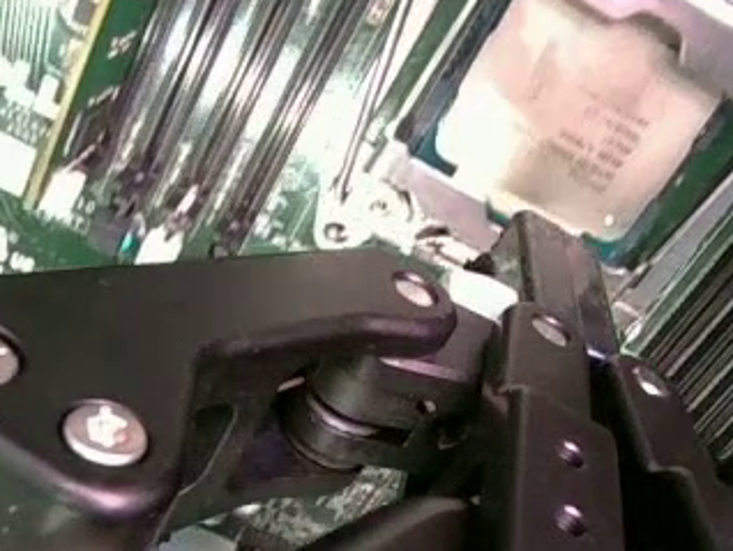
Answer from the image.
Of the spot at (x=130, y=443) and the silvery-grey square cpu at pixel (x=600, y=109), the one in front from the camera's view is the spot at (x=130, y=443).
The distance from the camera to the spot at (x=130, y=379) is 8.2 centimetres.
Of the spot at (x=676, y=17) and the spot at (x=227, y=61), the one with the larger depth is the spot at (x=227, y=61).
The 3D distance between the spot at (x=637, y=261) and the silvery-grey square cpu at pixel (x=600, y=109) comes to 3.6 centimetres.
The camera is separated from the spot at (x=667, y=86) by 16.7 centimetres.
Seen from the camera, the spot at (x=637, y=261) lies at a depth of 18.9 centimetres.
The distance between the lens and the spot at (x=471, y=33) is 17.1 centimetres.
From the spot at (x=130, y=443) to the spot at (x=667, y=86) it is 12.8 centimetres.
